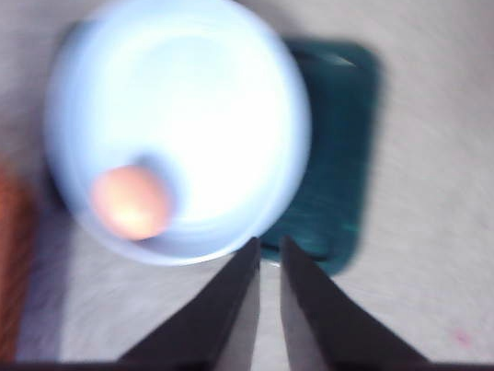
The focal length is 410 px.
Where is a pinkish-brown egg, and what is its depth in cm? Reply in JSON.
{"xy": [130, 200], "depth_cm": 30.1}
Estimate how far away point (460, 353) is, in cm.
27.7
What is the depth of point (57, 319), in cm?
36.2
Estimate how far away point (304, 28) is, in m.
0.316
